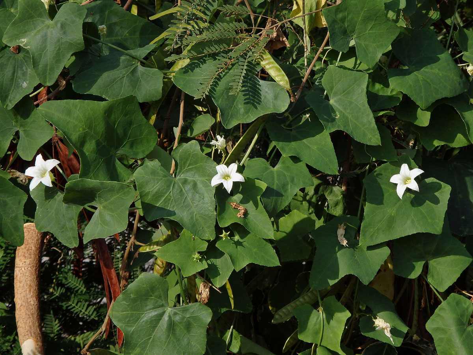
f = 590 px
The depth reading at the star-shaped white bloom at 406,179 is 58 centimetres.
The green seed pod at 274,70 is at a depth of 57 centimetres.
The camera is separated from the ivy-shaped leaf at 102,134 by 56 centimetres.
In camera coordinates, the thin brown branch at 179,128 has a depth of 61 centimetres.
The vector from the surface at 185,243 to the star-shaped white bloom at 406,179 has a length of 22 centimetres.
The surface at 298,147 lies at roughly 57 centimetres from the camera.
